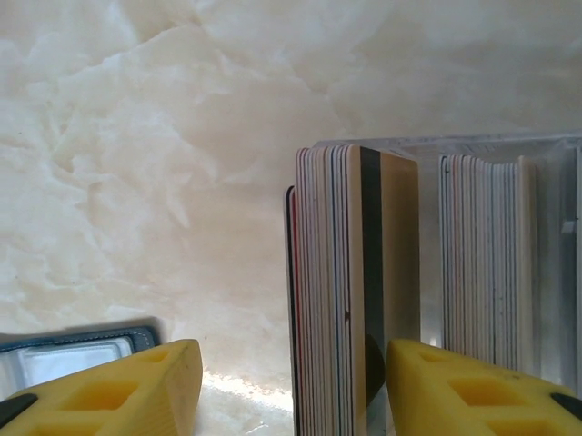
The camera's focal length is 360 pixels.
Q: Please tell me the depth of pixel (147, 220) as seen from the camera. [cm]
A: Somewhere near 17.6 centimetres.
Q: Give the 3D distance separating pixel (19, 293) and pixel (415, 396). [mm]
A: They're about 213 millimetres apart.
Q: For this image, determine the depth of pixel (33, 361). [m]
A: I'd estimate 0.185 metres.
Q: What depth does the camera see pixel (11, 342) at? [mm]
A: Roughly 197 millimetres.
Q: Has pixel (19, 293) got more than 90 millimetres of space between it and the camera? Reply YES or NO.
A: YES
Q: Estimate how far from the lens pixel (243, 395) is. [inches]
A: Around 6.7 inches.
